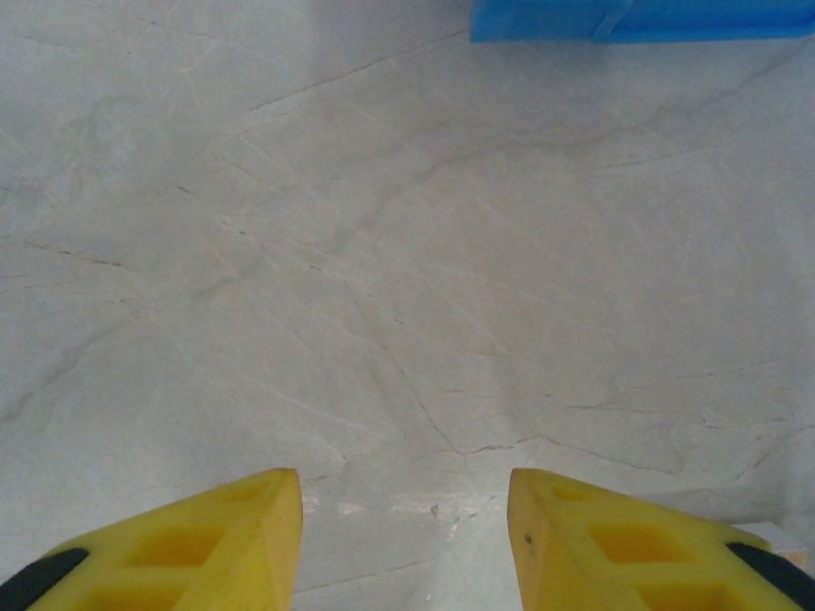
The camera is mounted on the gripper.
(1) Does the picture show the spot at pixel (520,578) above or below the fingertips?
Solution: below
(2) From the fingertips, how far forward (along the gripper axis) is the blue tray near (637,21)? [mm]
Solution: 104 mm
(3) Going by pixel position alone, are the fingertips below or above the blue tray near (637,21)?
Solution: below
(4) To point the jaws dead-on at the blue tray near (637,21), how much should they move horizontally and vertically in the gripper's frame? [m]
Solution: 0.071 m to the right, 0.085 m up
